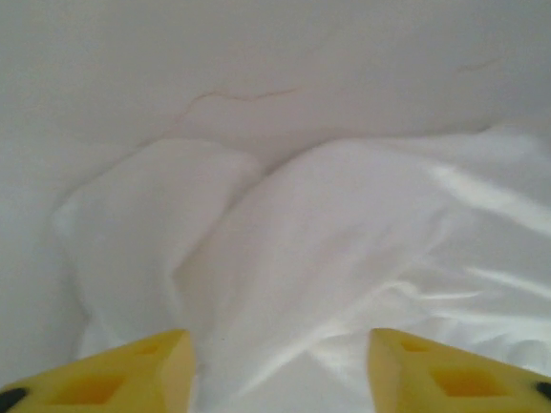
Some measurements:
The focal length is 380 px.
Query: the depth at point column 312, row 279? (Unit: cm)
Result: roughly 26.5 centimetres
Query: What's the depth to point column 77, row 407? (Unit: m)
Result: roughly 0.061 metres
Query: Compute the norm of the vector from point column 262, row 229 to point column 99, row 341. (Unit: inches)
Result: roughly 4.6 inches
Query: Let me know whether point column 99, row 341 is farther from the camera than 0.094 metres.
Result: yes
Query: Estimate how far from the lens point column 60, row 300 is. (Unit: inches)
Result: roughly 7.9 inches
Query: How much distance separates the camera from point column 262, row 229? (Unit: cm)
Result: roughly 25.2 centimetres
